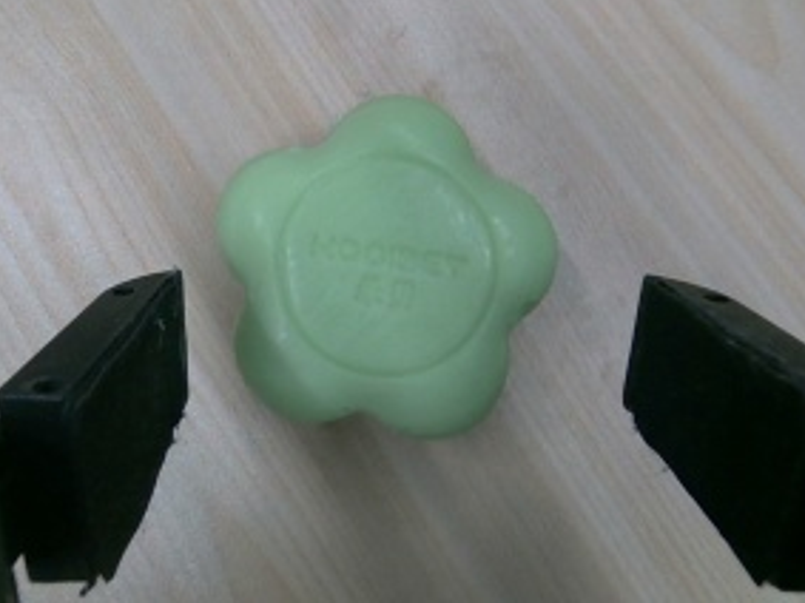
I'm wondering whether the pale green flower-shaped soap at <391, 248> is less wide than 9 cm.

yes

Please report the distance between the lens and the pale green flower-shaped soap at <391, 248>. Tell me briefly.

The camera is separated from the pale green flower-shaped soap at <391, 248> by 10.8 cm.

